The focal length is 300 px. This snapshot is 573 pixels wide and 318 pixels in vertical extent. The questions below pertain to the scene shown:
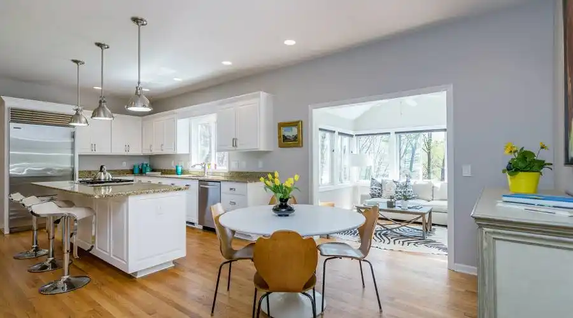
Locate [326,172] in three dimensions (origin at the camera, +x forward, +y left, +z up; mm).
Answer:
(6297, -838, -275)

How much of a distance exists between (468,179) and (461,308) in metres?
1.26

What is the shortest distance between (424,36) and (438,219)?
328 centimetres

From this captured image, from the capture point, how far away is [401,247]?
3.95 meters

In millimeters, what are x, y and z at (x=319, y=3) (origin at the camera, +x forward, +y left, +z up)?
(2648, -290, 1378)

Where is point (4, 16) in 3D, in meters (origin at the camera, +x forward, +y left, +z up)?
(2.87, 2.71, 1.36)

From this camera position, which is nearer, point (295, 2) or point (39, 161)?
point (295, 2)

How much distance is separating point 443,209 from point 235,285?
3.97 meters

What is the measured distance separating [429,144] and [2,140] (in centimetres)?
769

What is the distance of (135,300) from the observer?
2473 mm

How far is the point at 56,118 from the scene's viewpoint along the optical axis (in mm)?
5137

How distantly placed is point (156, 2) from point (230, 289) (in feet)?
8.53

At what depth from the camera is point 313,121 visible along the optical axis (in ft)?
13.9

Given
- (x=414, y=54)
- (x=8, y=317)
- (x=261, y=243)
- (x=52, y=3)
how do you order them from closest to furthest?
1. (x=261, y=243)
2. (x=8, y=317)
3. (x=52, y=3)
4. (x=414, y=54)

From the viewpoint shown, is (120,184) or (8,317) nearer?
(8,317)

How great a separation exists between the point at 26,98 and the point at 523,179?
694 centimetres

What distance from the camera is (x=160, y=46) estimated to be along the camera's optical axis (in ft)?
11.8

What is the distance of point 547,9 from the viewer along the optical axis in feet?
8.50

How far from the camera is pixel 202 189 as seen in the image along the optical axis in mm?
4922

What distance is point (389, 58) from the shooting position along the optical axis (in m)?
3.49

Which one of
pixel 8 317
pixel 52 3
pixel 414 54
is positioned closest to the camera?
pixel 8 317

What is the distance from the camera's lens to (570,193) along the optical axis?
5.40ft

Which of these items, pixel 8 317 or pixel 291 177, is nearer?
pixel 8 317
